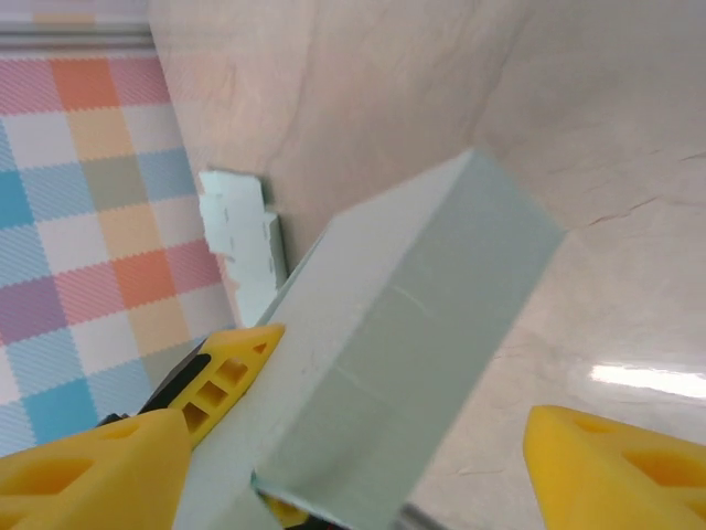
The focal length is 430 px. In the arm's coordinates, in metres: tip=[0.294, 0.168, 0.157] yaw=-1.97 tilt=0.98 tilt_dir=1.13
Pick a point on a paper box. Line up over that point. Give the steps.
Paper box: at (430, 331)
Spot straight below the gripper: (481, 363)
Offset right in the picture ~ -0.010 m
Offset up in the picture ~ 0.008 m
Picture right, in the arm's axes = (cos(yaw), sin(yaw)) = (cos(-1.97), sin(-1.97)) = (-0.389, -0.921)
Picture up, in the arm's axes = (-sin(yaw), cos(yaw)) = (0.921, -0.389)
Move = offset right * picture right + offset up * picture up = -0.010 * (-0.389, -0.921) + 0.008 * (0.921, -0.389) = (0.011, 0.006) m
Goal = tip + move = (0.294, 0.168) + (0.011, 0.006) = (0.305, 0.174) m
Length of the move = sqrt(0.011**2 + 0.006**2) = 0.013 m
Lined up before the move (within 0.02 m)? 0.013 < 0.02, so yes
